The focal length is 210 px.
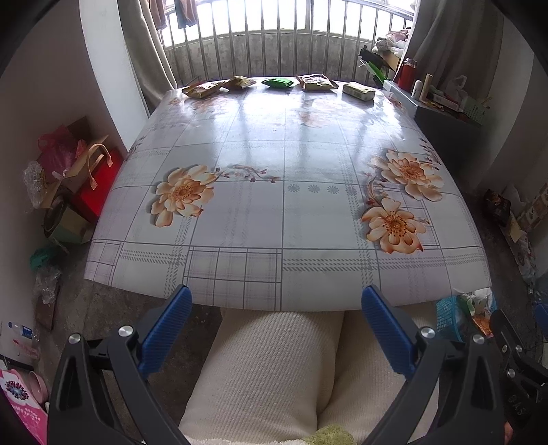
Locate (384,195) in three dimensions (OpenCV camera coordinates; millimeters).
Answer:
(144, -45, 247)

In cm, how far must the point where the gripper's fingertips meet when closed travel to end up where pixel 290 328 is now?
7.4

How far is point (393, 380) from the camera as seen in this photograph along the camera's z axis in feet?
0.471

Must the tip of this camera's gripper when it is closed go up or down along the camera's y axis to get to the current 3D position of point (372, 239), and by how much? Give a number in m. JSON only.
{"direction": "up", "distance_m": 0.025}

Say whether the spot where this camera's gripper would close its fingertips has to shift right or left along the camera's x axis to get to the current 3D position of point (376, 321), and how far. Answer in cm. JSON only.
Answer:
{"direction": "right", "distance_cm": 5.0}

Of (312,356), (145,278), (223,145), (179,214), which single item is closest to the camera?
(312,356)

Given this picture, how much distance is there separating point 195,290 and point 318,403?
18.3cm

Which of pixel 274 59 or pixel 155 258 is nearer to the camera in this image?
pixel 155 258

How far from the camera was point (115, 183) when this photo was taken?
0.285 m

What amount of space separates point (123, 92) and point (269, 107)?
0.931 metres

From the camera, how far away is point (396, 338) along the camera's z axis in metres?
0.067

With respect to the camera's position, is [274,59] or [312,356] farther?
[274,59]

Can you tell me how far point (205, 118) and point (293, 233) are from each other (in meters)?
0.329

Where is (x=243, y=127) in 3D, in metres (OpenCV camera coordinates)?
(-0.054, -0.184, 0.345)

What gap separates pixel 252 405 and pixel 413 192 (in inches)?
12.79

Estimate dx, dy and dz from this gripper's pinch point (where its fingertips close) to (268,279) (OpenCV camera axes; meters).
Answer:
(-0.005, 0.012, 0.065)

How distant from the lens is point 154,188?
0.881ft

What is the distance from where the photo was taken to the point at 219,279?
196 millimetres

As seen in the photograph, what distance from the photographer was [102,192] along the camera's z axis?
2.394 ft

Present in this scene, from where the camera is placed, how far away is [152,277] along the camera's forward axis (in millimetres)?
195

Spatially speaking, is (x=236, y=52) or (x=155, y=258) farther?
(x=236, y=52)

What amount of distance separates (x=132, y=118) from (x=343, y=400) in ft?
4.351

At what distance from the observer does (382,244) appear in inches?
8.22

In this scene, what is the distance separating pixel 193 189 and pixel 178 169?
6.0 centimetres

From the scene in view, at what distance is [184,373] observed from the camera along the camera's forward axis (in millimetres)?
512

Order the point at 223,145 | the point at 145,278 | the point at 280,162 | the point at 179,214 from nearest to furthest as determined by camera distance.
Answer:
the point at 145,278, the point at 179,214, the point at 280,162, the point at 223,145

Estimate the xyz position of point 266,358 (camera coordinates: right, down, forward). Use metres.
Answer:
(-0.007, 0.116, 0.166)
